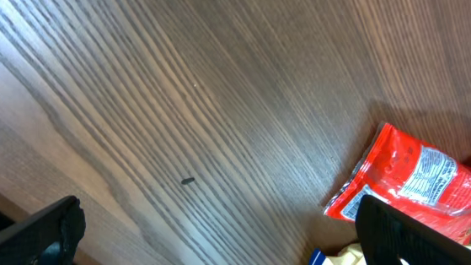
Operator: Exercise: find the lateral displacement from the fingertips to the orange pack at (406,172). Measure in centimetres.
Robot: Right 16.3 cm.
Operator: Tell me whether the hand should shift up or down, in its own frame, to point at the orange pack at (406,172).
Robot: Down.
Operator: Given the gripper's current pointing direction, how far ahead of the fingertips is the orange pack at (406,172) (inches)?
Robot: 4.8 in.
